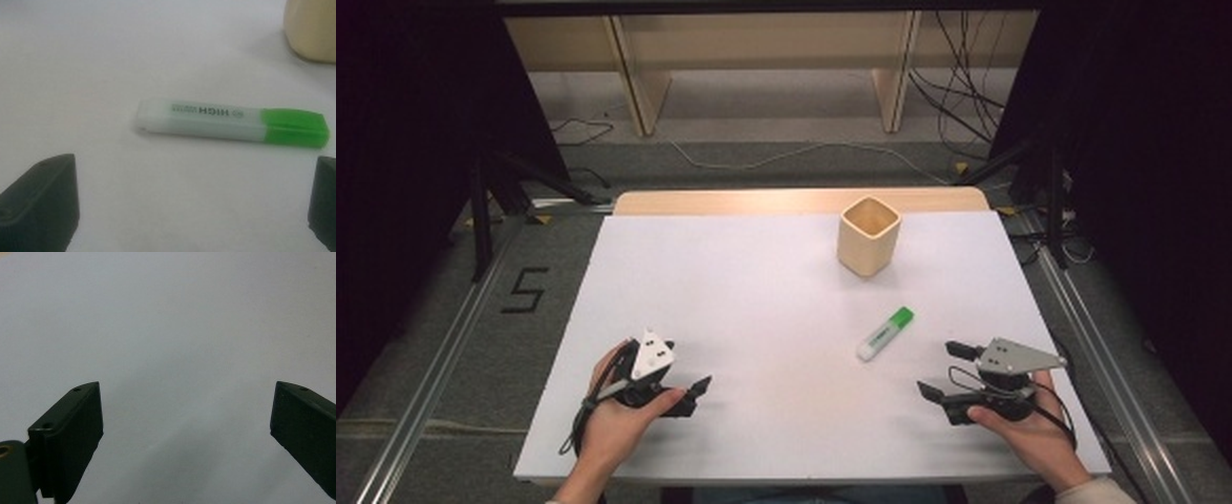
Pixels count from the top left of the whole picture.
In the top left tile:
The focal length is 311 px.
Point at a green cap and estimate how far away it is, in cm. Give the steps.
Position in the image: (296, 129)
Edges: (265, 124), (328, 130)
Size in pixels = √((328 − 265)² + (130 − 124)²) = 63 px
True size ≈ 3.9 cm
Distance from the camera = focal length × true size ÷ size in pixels = 311 × 3.9 ÷ 63 = 19.3 cm
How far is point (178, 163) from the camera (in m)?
0.186
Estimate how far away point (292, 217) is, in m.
0.164
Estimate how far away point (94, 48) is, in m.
0.277
